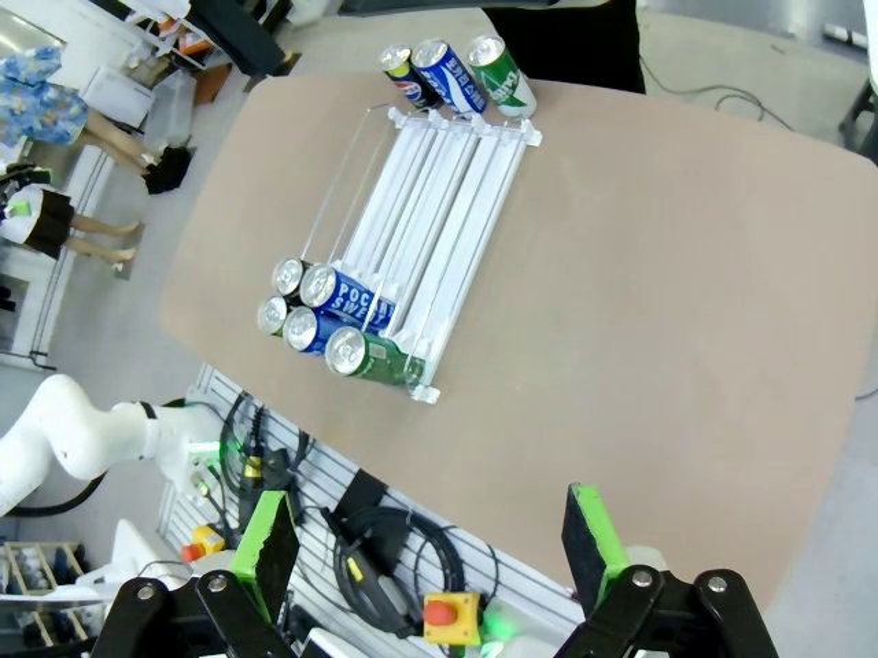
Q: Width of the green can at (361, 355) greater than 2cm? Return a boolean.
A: True
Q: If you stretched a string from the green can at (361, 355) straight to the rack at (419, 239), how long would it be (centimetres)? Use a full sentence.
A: The green can at (361, 355) and the rack at (419, 239) sit about 23cm from each other.
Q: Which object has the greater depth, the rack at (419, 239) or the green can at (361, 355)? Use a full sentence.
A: Of the rack at (419, 239) and the green can at (361, 355), the camera is farther from the rack.
